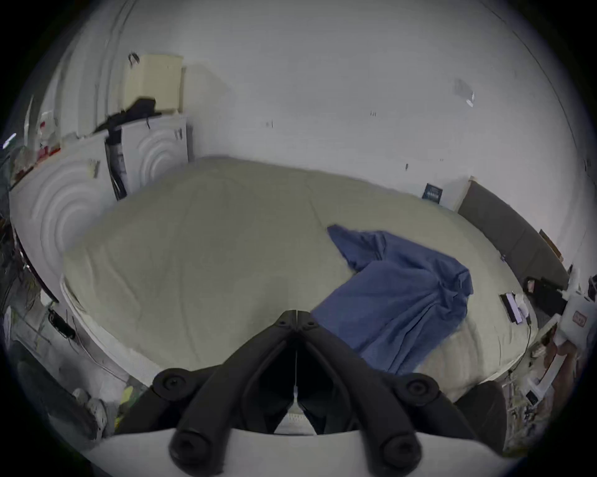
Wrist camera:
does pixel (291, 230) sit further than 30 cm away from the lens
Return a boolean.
True
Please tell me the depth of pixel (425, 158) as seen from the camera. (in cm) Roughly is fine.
96 cm.
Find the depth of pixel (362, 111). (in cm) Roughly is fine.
87 cm.
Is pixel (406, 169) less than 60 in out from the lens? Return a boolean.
True
